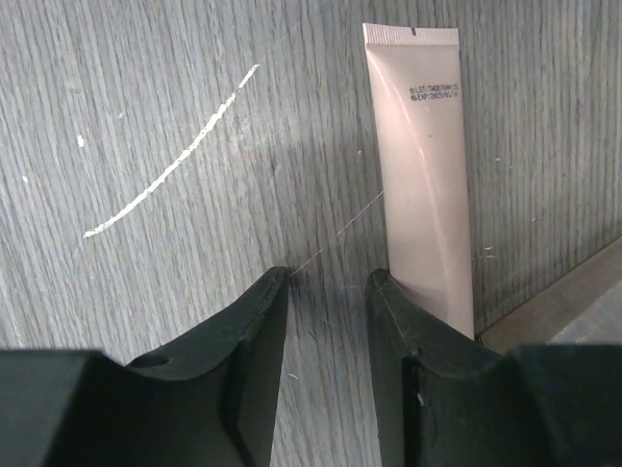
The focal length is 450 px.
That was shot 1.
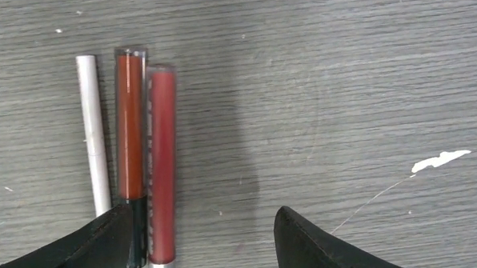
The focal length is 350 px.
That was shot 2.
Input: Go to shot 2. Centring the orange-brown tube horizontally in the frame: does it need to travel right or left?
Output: right
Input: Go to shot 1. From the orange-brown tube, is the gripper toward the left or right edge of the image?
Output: left
